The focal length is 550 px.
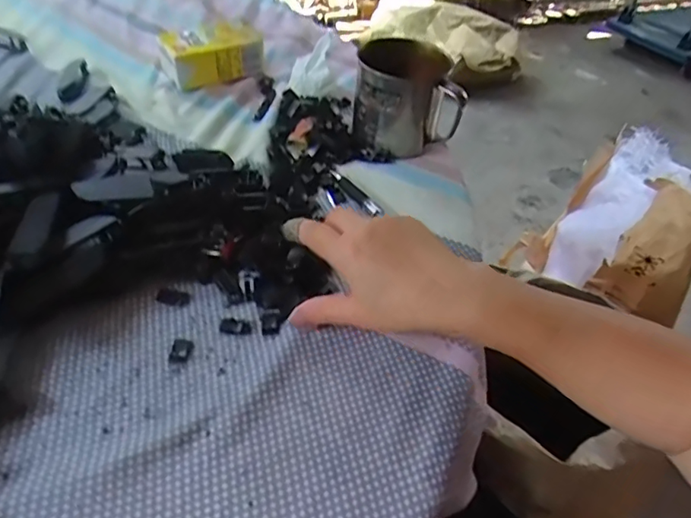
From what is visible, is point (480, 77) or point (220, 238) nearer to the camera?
point (220, 238)

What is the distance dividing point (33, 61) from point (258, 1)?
32.6 centimetres

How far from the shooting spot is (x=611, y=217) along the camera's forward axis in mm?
1073

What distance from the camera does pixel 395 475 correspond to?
328 millimetres

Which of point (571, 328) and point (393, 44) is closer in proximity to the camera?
point (571, 328)

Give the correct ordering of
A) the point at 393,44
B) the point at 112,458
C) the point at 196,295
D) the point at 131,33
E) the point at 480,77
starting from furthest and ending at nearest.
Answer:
the point at 480,77
the point at 131,33
the point at 393,44
the point at 196,295
the point at 112,458

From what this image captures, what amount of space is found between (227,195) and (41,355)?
0.582 ft

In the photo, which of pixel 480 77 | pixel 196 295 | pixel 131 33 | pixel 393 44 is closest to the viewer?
pixel 196 295

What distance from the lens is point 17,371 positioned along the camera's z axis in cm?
35.3

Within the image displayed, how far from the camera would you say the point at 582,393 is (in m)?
0.36

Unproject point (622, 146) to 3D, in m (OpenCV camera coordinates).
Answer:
(0.579, -0.236, 1.144)

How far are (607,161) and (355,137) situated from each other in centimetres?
84.5

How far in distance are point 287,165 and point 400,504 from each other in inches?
13.17

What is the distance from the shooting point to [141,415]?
343mm

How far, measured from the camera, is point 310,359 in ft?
1.25

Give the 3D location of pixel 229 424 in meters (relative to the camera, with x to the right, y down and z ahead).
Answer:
(-0.072, 0.103, 0.341)

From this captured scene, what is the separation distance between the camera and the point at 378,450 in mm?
339

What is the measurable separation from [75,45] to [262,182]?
37.1 centimetres

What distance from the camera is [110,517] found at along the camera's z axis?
0.30 meters

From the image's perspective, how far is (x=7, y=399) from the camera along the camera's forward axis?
13.23 inches

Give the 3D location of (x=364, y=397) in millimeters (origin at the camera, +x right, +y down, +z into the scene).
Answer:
(13, 92, 365)

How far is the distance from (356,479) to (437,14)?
2.60 meters

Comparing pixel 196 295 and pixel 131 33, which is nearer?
pixel 196 295
